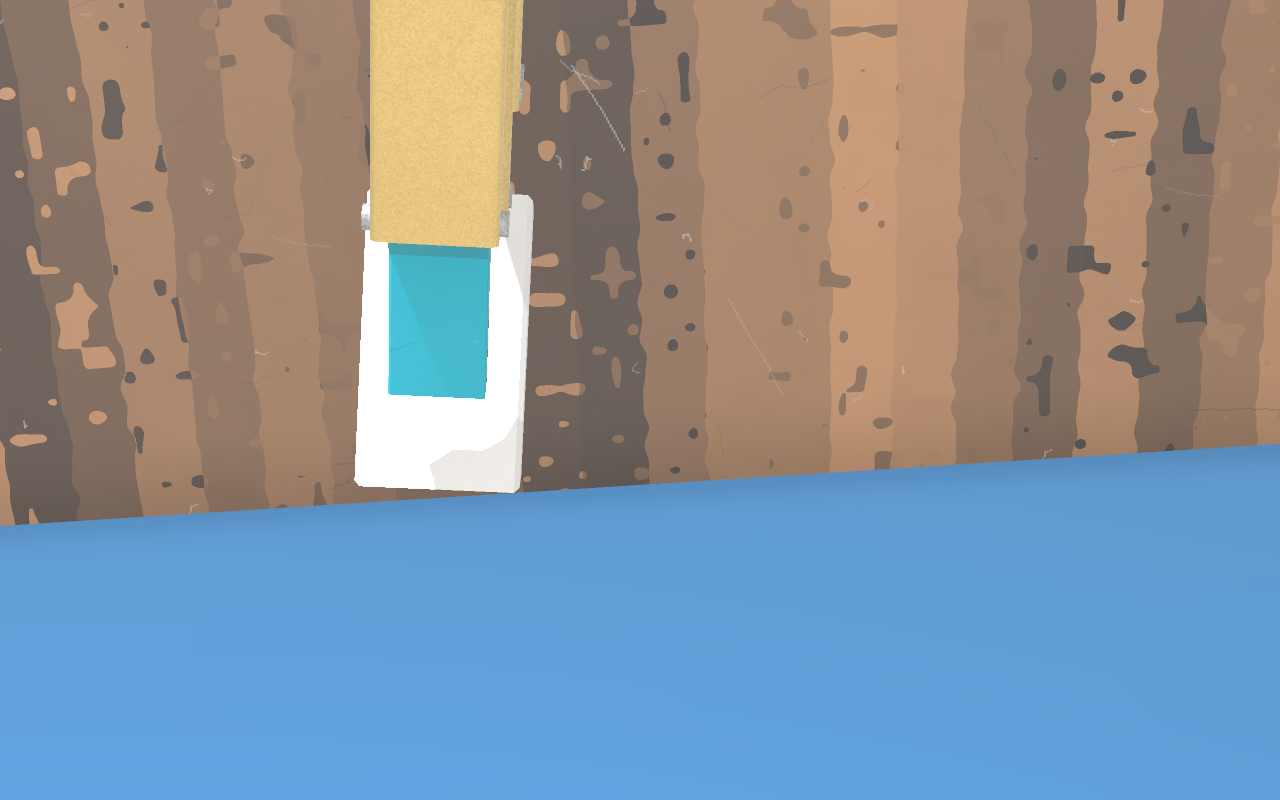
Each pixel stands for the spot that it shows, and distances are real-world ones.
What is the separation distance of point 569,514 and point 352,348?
0.393ft

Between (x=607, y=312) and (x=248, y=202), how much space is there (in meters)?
0.161

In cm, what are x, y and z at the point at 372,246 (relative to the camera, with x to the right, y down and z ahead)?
(-5.2, -3.0, 37.8)

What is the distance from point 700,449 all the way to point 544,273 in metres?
0.109

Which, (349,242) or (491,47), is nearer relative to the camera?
(491,47)

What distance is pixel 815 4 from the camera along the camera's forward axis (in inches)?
32.19

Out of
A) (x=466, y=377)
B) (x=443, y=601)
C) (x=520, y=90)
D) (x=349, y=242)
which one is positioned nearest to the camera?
(x=466, y=377)

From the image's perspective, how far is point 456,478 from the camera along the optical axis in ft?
1.250

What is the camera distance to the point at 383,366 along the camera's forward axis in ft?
1.245

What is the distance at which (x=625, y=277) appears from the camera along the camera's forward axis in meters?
0.853

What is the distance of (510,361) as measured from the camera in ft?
1.249

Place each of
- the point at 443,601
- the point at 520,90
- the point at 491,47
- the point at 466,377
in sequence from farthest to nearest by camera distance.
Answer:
the point at 443,601 > the point at 520,90 > the point at 466,377 > the point at 491,47

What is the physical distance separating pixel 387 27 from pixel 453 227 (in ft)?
0.119

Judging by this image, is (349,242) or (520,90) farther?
(349,242)

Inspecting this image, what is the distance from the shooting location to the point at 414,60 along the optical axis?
0.317 meters

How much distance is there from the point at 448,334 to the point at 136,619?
0.465 m

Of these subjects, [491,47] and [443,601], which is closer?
[491,47]

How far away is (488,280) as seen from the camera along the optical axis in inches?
13.89

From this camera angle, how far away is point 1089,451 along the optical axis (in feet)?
2.954

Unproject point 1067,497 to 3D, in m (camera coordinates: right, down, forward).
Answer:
(0.188, 0.043, 0.859)

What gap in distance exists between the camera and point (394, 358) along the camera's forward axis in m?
0.360

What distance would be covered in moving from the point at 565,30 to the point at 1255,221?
31.8 cm

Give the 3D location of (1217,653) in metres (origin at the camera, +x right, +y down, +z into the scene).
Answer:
(0.214, 0.094, 0.723)
